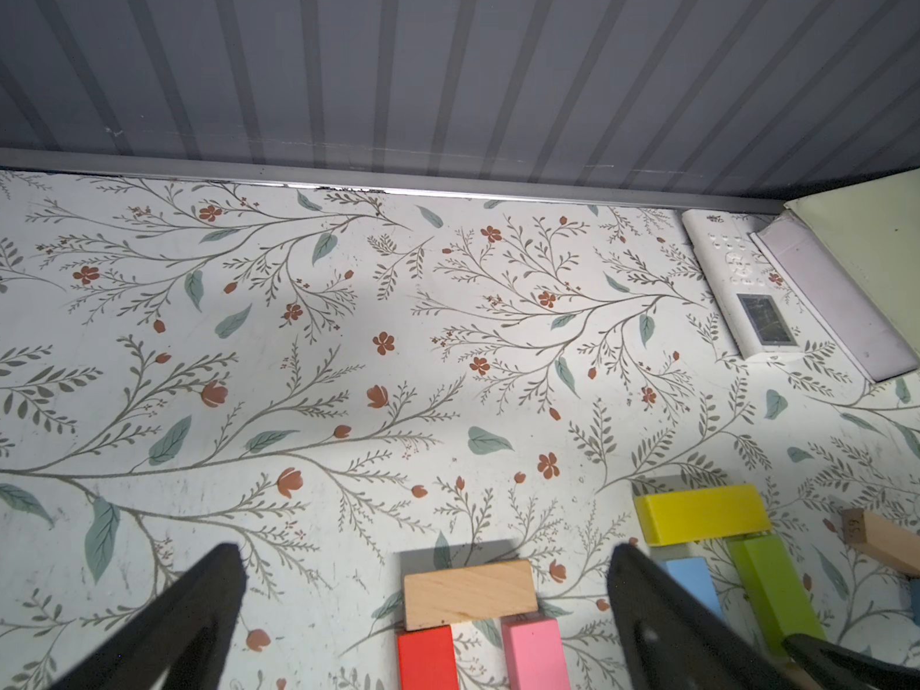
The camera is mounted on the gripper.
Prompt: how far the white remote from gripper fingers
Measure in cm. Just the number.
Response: 41.8

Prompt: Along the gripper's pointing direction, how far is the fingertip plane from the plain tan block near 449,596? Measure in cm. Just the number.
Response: 7.0

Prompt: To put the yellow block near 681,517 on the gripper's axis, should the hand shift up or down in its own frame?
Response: down

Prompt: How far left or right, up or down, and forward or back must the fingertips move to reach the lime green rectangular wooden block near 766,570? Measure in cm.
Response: right: 22.2, down: 15.1, forward: 10.0

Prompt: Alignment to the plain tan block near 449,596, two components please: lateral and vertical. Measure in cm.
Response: right: 1.4, down: 12.8

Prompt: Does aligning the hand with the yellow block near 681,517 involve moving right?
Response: Yes

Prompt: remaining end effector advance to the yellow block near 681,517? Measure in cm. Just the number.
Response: 11.9

